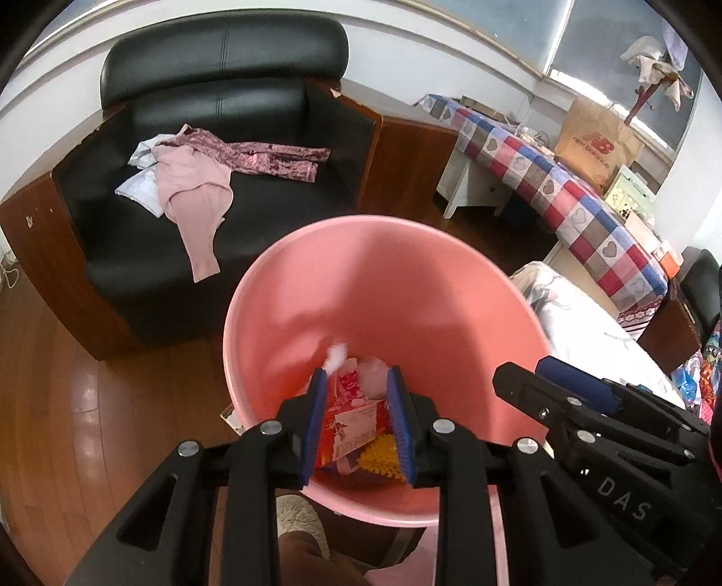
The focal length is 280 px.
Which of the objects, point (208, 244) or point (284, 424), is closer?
point (284, 424)

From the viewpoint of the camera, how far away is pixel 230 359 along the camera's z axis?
0.125m

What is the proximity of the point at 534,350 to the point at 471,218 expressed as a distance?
1.338 meters

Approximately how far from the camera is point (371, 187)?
0.489 metres

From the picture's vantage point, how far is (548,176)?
70.6cm

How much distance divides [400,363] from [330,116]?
0.571m

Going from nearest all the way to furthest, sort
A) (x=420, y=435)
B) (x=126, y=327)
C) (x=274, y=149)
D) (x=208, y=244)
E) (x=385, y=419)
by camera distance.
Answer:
1. (x=420, y=435)
2. (x=385, y=419)
3. (x=208, y=244)
4. (x=126, y=327)
5. (x=274, y=149)

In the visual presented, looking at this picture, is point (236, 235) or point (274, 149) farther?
point (274, 149)

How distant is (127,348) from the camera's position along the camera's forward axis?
530mm

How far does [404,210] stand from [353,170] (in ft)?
0.467

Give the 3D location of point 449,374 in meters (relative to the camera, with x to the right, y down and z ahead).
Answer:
(0.098, 0.074, 0.283)

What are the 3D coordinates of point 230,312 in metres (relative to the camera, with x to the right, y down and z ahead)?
(-0.070, 0.003, 0.141)

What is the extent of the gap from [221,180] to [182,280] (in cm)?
20.8

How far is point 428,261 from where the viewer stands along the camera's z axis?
9.87 inches

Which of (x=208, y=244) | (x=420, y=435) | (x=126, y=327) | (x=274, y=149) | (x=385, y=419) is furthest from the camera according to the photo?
(x=274, y=149)

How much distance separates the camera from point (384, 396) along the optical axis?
1.089 feet

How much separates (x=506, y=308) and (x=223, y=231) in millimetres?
433

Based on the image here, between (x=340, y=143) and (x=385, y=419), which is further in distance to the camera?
(x=340, y=143)

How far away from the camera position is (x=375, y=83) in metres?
0.927

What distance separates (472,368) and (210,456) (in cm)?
24.6

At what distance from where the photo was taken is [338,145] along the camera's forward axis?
53.7 cm

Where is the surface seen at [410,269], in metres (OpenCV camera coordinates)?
(0.049, -0.035, 0.260)

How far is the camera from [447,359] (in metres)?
0.286
